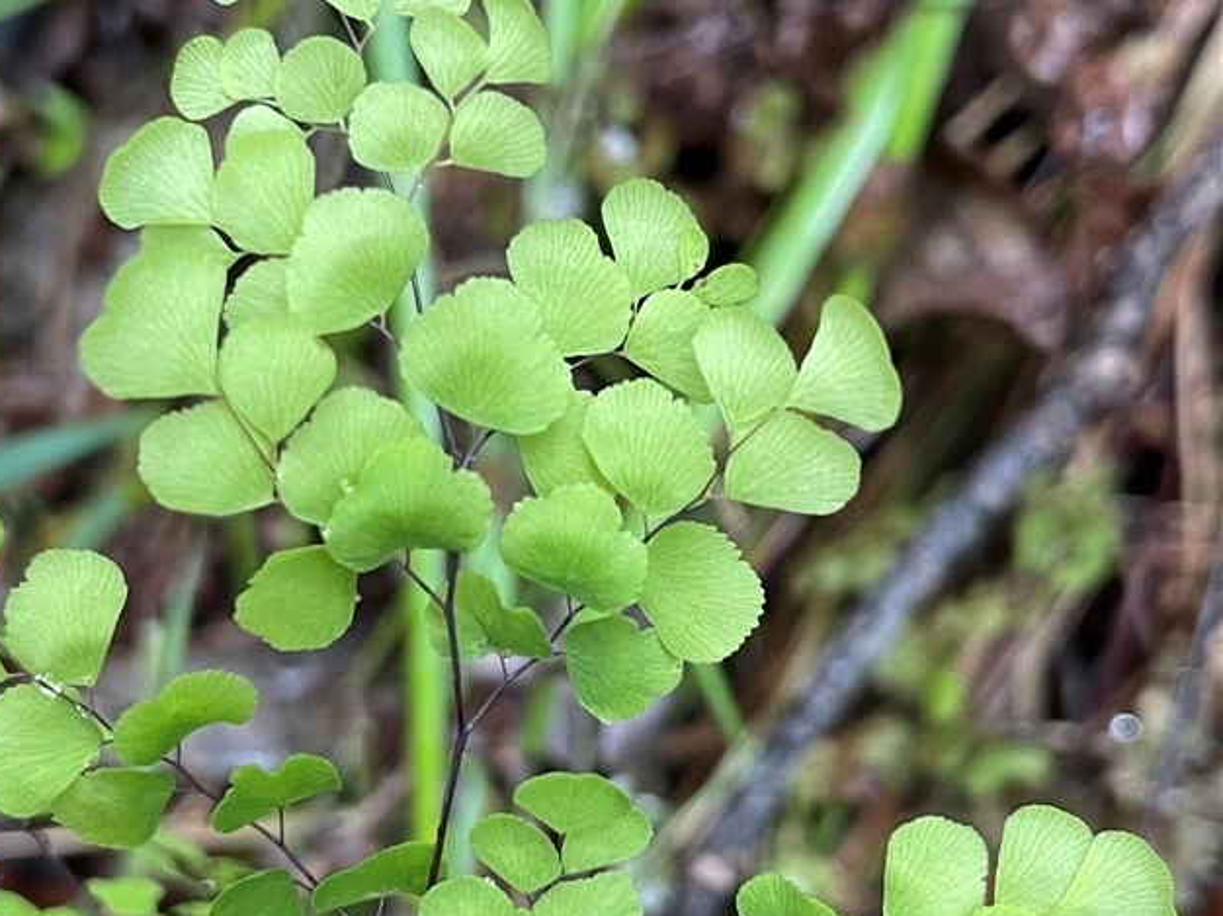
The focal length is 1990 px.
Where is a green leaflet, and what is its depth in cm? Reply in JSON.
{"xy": [487, 358], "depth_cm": 14.6}
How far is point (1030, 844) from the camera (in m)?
0.16
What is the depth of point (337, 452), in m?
0.15
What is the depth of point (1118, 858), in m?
0.16
